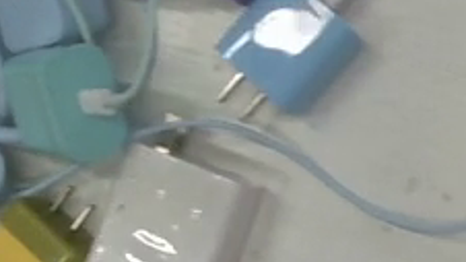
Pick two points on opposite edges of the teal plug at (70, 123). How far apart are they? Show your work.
Physical size ≈ 4.4 cm
Edges: (51, 50), (81, 164)
Size in pixels = √((81 − 51)² + (164 − 50)²) = 118 px
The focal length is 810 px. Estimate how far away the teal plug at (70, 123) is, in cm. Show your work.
Depth = focal length × physical size ÷ size in pixels = 810 × 4.4 ÷ 118 = 30.2 cm
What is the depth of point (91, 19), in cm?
33.2
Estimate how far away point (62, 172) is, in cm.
35.5
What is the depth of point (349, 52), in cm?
31.8
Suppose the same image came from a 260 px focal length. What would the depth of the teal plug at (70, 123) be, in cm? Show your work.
Depth = focal length × physical size ÷ size in pixels = 260 × 4.4 ÷ 118 = 9.7 cm
